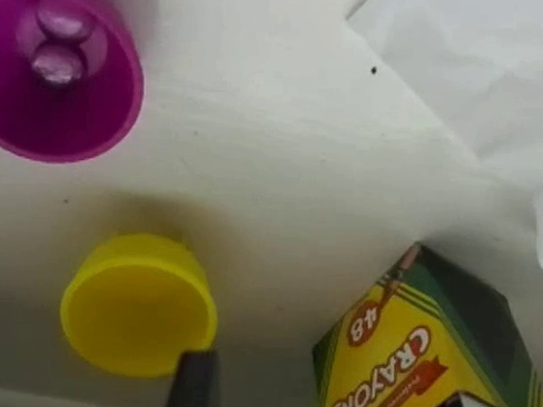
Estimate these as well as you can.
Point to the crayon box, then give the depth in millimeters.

column 394, row 363, 299 mm

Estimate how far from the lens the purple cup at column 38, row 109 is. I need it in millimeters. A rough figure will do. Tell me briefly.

Along the camera's viewing axis, the purple cup at column 38, row 109 is 276 mm out.

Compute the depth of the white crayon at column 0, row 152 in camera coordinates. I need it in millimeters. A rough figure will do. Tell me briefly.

This photo doesn't show any white crayon.

